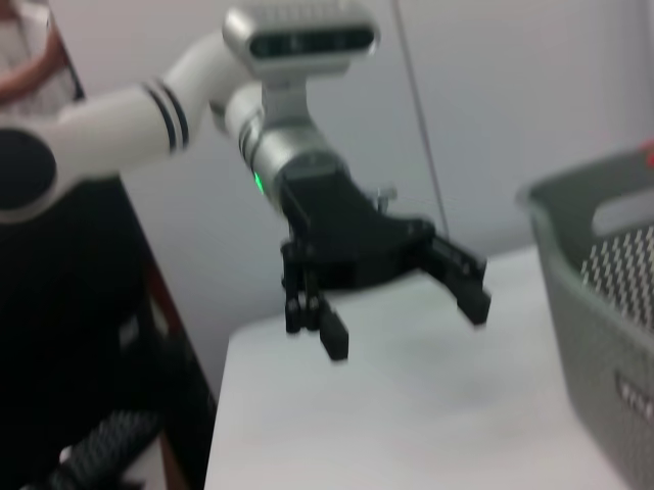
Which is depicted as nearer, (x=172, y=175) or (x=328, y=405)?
(x=328, y=405)

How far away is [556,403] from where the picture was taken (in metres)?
0.528

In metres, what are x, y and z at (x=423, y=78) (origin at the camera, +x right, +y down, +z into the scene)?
(0.110, -0.209, 0.757)

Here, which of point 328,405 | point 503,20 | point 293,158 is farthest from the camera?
point 503,20

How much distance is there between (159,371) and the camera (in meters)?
1.056

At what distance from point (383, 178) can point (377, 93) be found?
109 mm

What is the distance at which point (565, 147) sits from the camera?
805 millimetres

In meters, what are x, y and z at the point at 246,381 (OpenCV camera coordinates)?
(-0.099, 0.151, 0.706)

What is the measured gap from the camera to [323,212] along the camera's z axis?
16.39 inches

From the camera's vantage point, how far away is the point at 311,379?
67.1 cm

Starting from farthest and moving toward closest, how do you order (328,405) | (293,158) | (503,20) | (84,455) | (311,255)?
(84,455) > (503,20) > (328,405) > (293,158) > (311,255)

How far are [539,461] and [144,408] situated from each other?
0.740m

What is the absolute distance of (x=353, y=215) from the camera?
1.362ft

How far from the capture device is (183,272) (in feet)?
2.780

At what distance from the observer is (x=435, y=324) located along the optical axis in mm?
707

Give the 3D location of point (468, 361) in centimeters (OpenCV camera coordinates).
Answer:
(13.5, 11.3, 62.0)

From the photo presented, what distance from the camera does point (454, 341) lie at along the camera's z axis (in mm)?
662

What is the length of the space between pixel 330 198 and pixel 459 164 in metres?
0.416

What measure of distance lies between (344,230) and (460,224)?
0.464 m

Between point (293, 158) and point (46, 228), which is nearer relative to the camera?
point (293, 158)

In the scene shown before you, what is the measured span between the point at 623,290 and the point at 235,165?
0.475m

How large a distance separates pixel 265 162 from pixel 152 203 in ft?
1.271

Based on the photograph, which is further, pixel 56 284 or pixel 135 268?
pixel 135 268
